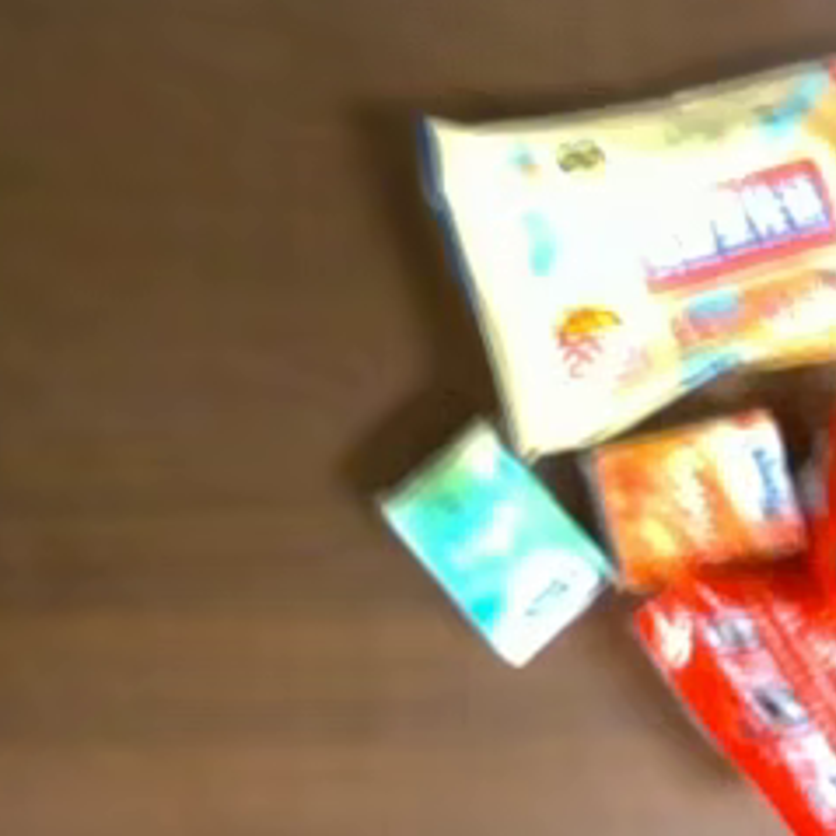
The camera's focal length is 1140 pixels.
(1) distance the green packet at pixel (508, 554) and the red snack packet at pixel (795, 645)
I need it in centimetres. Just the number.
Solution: 10.6
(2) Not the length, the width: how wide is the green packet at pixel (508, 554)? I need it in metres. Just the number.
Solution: 0.052
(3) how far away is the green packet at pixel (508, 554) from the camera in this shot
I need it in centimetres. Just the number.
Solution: 41.9
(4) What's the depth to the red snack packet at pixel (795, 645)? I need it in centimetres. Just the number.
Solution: 40.4
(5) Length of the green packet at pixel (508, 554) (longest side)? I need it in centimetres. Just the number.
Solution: 7.9
